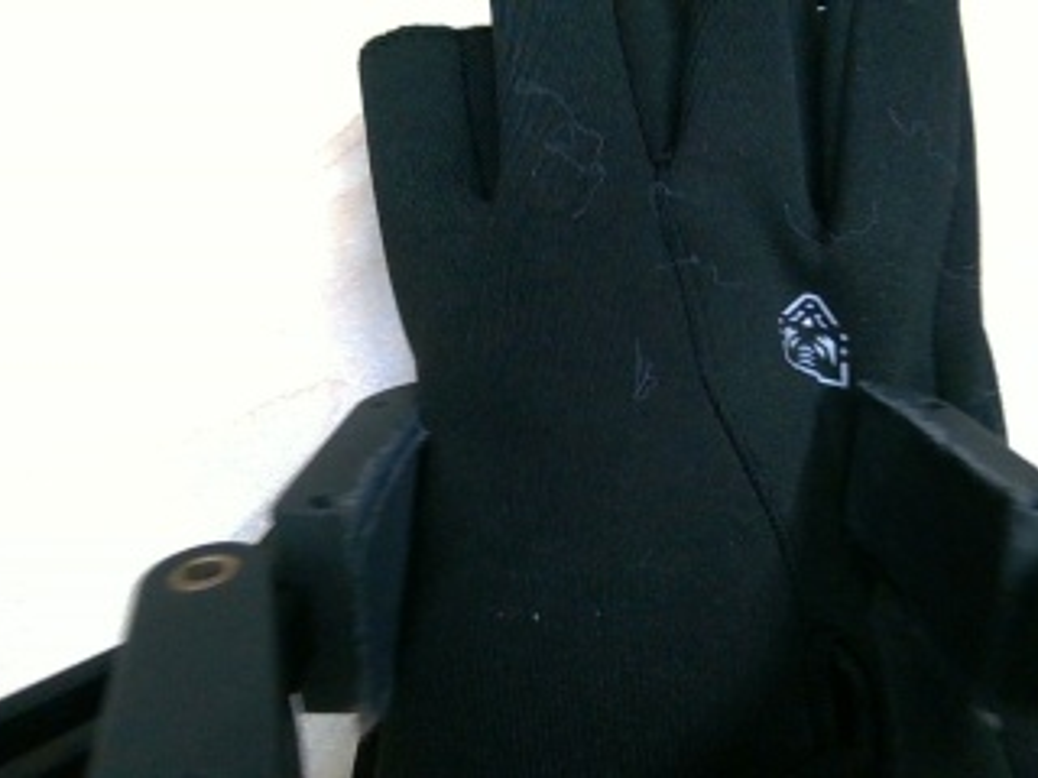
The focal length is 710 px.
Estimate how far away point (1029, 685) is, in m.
0.073
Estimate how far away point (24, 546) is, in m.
0.105
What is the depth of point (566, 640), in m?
0.084
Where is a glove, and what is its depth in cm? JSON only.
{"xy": [676, 170], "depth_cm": 10.7}
